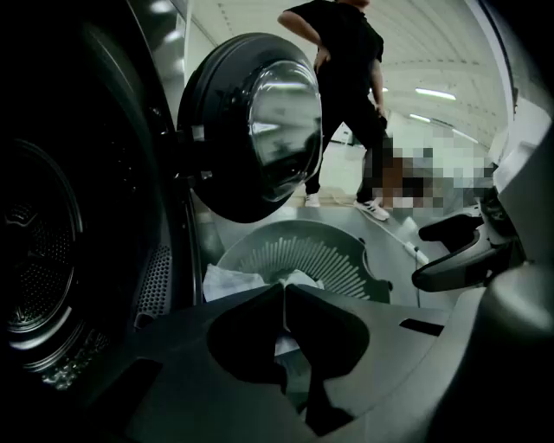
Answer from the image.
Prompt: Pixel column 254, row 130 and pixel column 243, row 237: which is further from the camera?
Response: pixel column 243, row 237

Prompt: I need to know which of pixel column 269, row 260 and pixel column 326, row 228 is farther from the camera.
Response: pixel column 269, row 260

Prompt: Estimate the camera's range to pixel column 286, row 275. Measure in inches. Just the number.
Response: 19.6

